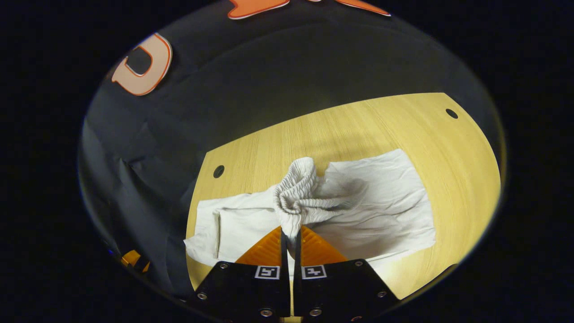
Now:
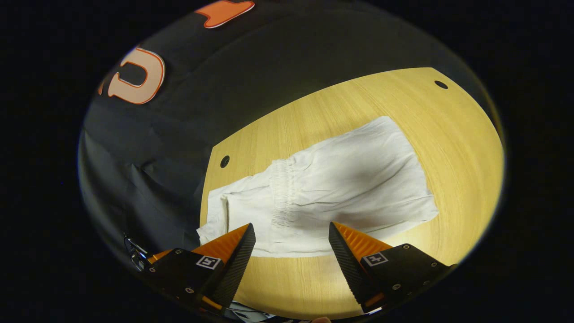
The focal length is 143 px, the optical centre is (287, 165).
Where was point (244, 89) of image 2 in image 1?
[253, 96]
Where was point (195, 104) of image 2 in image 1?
[197, 104]
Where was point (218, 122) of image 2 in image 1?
[217, 128]
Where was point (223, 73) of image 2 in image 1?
[234, 74]
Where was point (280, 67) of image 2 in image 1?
[297, 77]
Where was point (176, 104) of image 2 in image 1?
[176, 101]
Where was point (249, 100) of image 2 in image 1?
[255, 109]
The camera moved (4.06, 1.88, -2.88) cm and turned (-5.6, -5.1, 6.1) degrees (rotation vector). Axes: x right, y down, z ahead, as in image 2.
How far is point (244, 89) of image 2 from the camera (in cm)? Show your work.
Same point in image 1: (253, 96)
Lens distortion: too large to triangulate
Estimated depth ≈ 35.4 cm
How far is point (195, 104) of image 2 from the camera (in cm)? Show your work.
Same point in image 1: (197, 104)
Lens distortion: too large to triangulate
Estimated depth ≈ 35.2 cm
